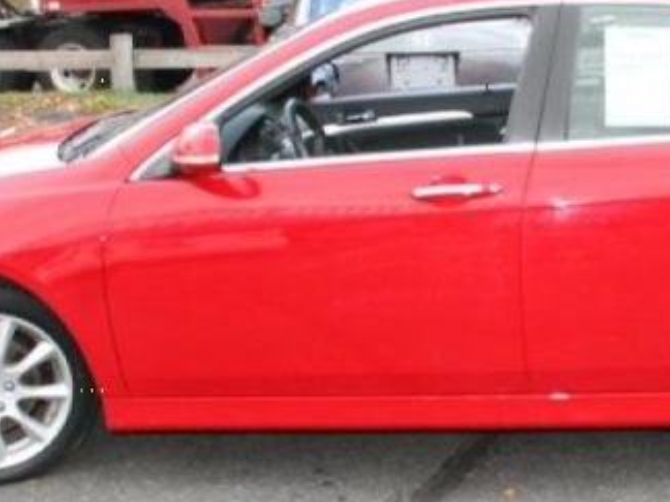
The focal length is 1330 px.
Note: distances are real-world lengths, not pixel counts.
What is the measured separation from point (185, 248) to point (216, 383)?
1.47 ft

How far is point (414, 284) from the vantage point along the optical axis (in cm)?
409

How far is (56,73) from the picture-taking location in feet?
50.7

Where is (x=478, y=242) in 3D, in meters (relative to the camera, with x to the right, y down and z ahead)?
(0.44, -0.03, 4.03)

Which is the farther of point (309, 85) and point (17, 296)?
point (309, 85)

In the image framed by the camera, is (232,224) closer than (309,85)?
Yes

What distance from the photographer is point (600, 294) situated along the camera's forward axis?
4.01m

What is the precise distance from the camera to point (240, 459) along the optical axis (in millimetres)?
4735

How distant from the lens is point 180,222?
13.8ft

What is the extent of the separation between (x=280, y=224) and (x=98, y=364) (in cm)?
77

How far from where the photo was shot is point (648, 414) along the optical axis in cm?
411

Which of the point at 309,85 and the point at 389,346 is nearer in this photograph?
the point at 389,346

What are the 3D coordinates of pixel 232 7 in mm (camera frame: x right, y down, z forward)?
(-1132, -2743, 15281)

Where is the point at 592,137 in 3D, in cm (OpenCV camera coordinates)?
(79, -35, 406)

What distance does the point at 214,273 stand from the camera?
420 cm

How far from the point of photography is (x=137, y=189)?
4.26 meters

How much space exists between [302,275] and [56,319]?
85 cm

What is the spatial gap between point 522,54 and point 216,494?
1769 mm

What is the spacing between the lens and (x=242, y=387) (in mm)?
4298

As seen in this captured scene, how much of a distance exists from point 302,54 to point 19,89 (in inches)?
502

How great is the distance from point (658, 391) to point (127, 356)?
5.55 ft
